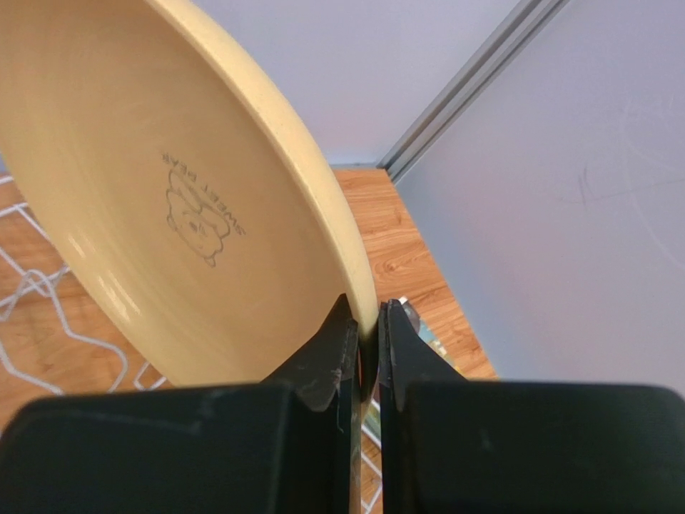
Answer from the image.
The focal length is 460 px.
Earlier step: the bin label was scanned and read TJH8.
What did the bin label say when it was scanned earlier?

TJH8

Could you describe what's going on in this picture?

A black two-fingered gripper is holding a pale yellow dish by its rim, with a little bear drawing on the dish. Below it are white wire pieces on a wood-grain surface. Plain pale panels stand behind and to the right, with a metallic strip where they meet.

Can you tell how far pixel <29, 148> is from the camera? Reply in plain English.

The estimated depth of pixel <29, 148> from the camera is 193 millimetres.

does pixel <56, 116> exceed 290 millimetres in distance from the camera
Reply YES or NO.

NO

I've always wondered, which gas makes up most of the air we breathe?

Nitrogen

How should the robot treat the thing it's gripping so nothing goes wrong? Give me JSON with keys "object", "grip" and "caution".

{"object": "pale yellow dish", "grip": "hold firmly by the rim without squeezing too hard", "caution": "move slowly and avoid bumping the white wire pieces or the panels"}

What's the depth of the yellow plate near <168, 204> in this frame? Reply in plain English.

The depth of the yellow plate near <168, 204> is 183 millimetres.

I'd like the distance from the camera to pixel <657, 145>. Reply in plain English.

Along the camera's viewing axis, pixel <657, 145> is 444 millimetres out.

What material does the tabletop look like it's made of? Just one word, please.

Wood

